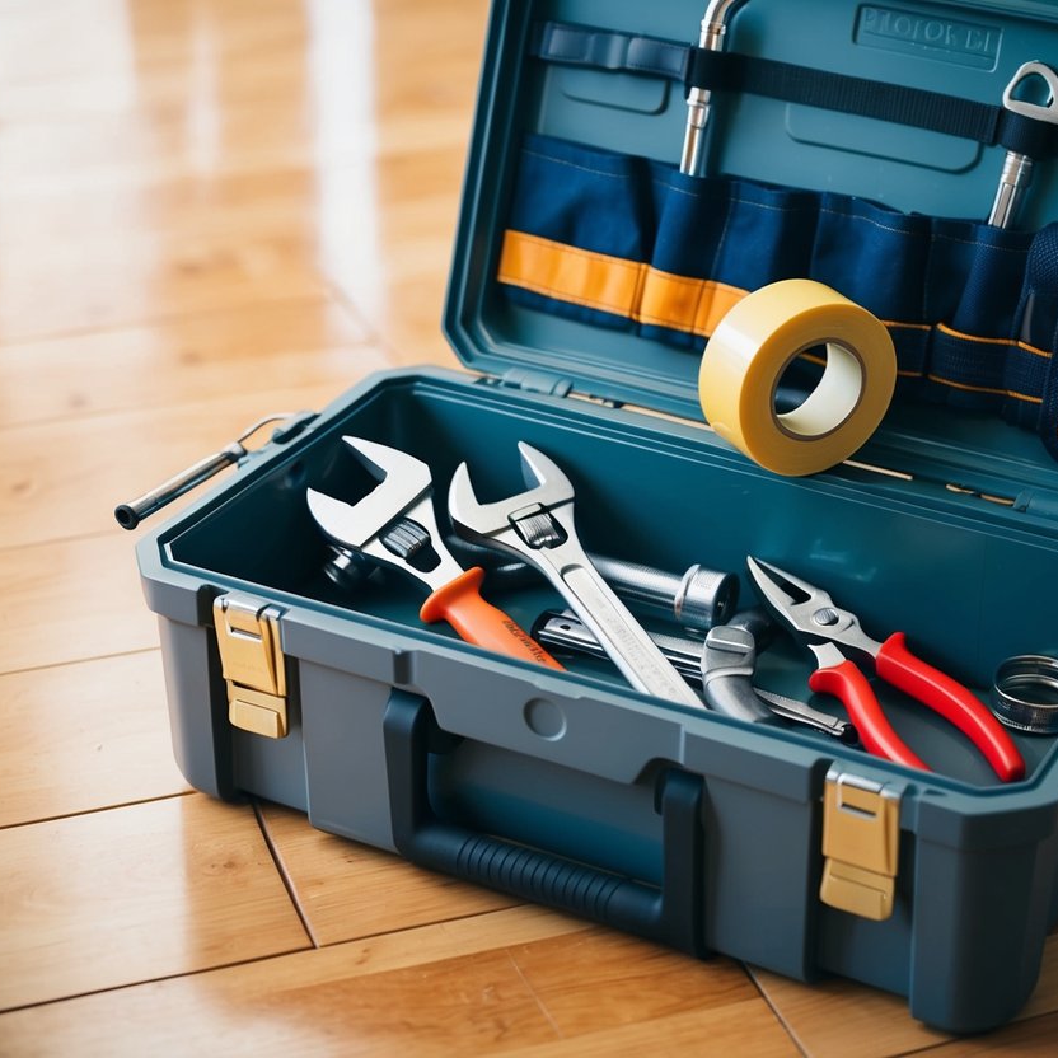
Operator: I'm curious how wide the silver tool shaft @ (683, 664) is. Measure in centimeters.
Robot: Close to 1.4 cm.
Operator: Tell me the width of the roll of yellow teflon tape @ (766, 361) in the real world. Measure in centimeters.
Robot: Just about 8.6 cm.
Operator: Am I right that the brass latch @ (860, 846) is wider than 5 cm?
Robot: No.
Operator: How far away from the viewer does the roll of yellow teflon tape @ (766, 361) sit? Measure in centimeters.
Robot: 117.7 cm from the camera.
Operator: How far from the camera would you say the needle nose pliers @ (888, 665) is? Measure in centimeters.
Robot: About 120.3 cm.
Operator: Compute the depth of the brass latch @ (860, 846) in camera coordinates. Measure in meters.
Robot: Close to 1.048 m.
